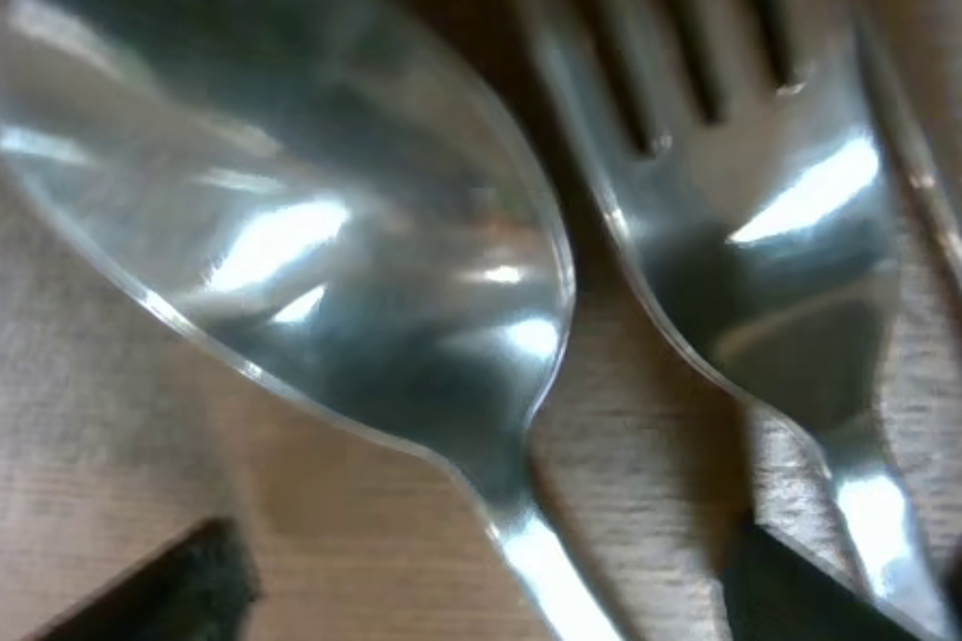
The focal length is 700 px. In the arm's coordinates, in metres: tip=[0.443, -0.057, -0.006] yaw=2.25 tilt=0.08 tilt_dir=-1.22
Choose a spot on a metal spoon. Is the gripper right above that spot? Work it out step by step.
Metal spoon: at (227, 117)
Where the gripper would land: (477, 536)
Error right in the image ≈ -0.025 m
Error up in the image ≈ 0.058 m
Image right, in the arm's axes = (cos(yaw), sin(yaw)) = (cos(2.25), sin(2.25)) = (-0.628, 0.778)
Image up, in the arm's axes = (-sin(yaw), cos(yaw)) = (-0.778, -0.628)
Move = error right × image right + error up × image up = -0.025 × (-0.628, 0.778) + 0.058 × (-0.778, -0.628) = (-0.029, -0.056) m
New position = tip + move = (0.443, -0.057) + (-0.029, -0.056) = (0.414, -0.113) m
Distance to move = √((-0.029)² + (-0.056)²) = 0.063 m
Lined up (within 0.02 m)? 0.063 ≥ 0.02, so no
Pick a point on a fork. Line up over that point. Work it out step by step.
Fork: at (738, 191)
Where the gripper would land: (477, 536)
Error right in the image ≈ 0.027 m
Error up in the image ≈ 0.051 m
Image right, in the arm's axes = (cos(yaw), sin(yaw)) = (cos(2.25), sin(2.25)) = (-0.628, 0.778)
Image up, in the arm's axes = (-sin(yaw), cos(yaw)) = (-0.778, -0.628)
Move = error right × image right + error up × image up = 0.027 × (-0.628, 0.778) + 0.051 × (-0.778, -0.628) = (-0.057, -0.011) m
New position = tip + move = (0.443, -0.057) + (-0.057, -0.011) = (0.386, -0.068) m
Distance to move = √((-0.057)² + (-0.011)²) = 0.058 m
Lined up already (within 0.02 m)? 0.058 ≥ 0.02, so no
